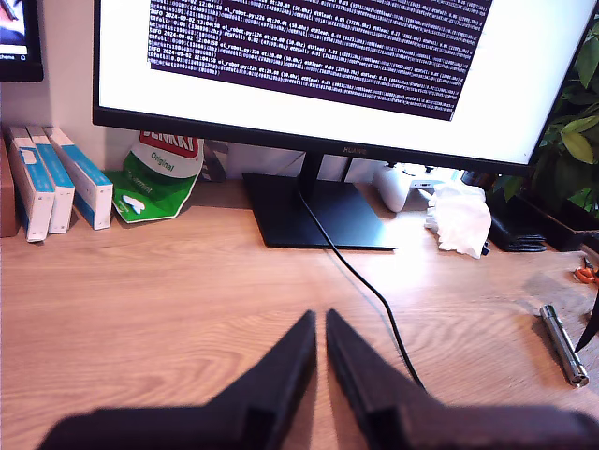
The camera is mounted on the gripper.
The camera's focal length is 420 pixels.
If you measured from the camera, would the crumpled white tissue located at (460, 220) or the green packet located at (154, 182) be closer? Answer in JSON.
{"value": "green packet"}
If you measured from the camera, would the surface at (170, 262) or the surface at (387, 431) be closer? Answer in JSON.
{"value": "surface at (387, 431)"}
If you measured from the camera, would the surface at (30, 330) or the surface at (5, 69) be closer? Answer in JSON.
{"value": "surface at (30, 330)"}
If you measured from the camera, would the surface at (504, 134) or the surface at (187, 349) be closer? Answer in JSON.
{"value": "surface at (187, 349)"}
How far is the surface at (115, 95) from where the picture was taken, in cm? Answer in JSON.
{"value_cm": 39.4}
